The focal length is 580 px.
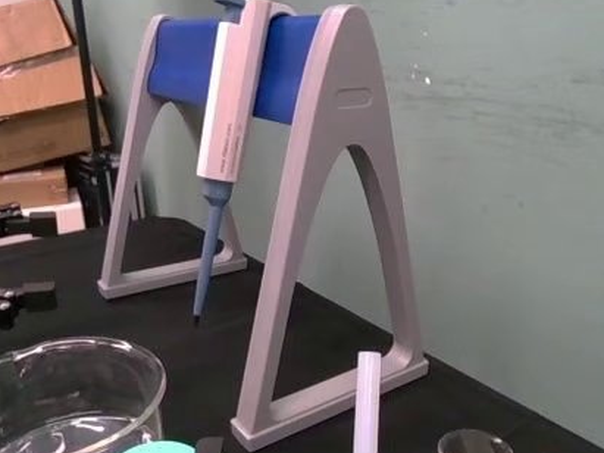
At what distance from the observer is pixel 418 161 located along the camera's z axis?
0.821m

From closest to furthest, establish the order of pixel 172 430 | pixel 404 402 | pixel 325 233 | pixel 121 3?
pixel 172 430 → pixel 404 402 → pixel 325 233 → pixel 121 3

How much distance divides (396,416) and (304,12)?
2.438 ft

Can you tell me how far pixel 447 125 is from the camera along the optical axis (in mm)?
763

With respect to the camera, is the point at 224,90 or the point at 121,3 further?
the point at 121,3

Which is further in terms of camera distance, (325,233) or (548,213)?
(325,233)

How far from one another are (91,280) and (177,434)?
302 millimetres

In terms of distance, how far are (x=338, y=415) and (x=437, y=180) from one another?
462 mm

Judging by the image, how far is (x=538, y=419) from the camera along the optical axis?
1.313 feet

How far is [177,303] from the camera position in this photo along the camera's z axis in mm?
586

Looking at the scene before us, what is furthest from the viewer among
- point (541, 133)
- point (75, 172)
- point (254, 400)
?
point (75, 172)

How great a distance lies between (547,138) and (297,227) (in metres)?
0.420

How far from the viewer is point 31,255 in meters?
0.721

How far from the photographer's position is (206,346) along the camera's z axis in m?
0.505

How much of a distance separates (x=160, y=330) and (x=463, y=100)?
467mm

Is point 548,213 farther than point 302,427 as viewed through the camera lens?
Yes

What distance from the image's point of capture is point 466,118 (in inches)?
28.98

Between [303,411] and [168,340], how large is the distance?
172 millimetres

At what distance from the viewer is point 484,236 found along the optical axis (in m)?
0.749

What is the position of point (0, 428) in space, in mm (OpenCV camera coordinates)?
(-136, 91, 257)

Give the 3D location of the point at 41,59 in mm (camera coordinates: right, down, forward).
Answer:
(-771, -494, 1735)

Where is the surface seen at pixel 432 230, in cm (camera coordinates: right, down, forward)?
(18.6, 0.6, 82.2)

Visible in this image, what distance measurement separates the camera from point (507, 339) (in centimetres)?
74.8
